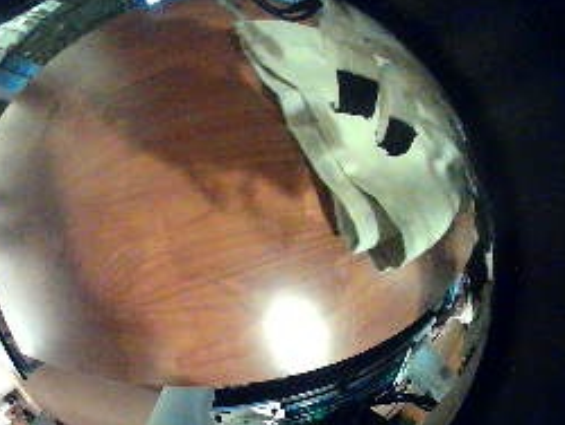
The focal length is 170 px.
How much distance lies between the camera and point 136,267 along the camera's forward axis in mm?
99

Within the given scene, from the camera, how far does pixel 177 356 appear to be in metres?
0.104

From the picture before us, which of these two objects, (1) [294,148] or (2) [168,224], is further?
(1) [294,148]

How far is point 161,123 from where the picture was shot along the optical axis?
0.385ft

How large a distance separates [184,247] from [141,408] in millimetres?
1963

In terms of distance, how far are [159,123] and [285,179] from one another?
0.116m

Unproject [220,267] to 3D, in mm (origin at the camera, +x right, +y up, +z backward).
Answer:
(-47, -43, -124)

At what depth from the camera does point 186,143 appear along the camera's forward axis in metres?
0.123

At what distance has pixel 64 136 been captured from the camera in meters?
0.079

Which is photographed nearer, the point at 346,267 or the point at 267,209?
the point at 267,209

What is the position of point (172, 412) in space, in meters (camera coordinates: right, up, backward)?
(-0.394, -0.991, -0.331)

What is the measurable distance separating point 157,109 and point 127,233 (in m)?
0.118

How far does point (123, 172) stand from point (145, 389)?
1690mm

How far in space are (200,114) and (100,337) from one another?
259 mm

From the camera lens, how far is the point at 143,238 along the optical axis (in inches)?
4.11

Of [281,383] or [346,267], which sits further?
[281,383]

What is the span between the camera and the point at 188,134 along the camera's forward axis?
0.124m

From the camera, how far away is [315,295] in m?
0.150

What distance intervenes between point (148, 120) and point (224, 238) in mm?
126

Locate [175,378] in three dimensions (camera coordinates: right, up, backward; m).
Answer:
(-0.094, -0.180, -0.099)

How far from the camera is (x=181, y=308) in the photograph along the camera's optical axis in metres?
0.110
